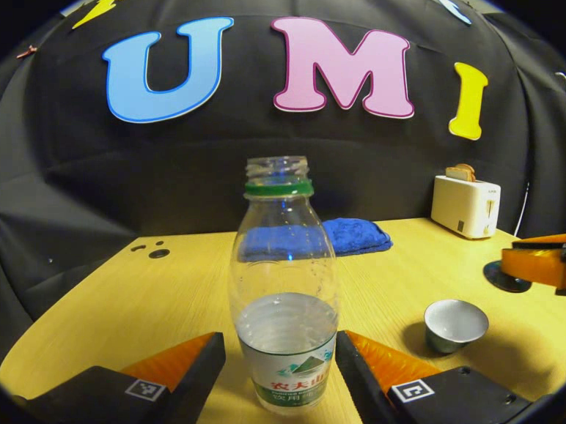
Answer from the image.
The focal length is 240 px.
Prompt: What's the range from the camera to the spot at pixel (259, 256)?
Response: The spot at pixel (259, 256) sits about 11 cm away.

Prompt: What's the range from the camera to the spot at pixel (368, 67)?
Response: The spot at pixel (368, 67) sits about 41 cm away.

Prompt: What's the range from the camera to the spot at pixel (260, 88)?
Response: The spot at pixel (260, 88) sits about 42 cm away.

Prompt: What's the range from the camera to the spot at pixel (244, 57)?
Response: The spot at pixel (244, 57) sits about 39 cm away.

Prompt: What's the range from the camera to the spot at pixel (256, 127)?
Response: The spot at pixel (256, 127) sits about 46 cm away.

